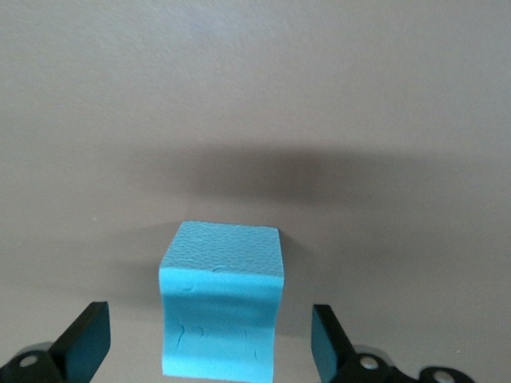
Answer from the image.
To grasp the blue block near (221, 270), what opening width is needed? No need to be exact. 6 cm
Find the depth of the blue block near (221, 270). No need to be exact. 17 cm
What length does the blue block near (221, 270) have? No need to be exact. 9 cm
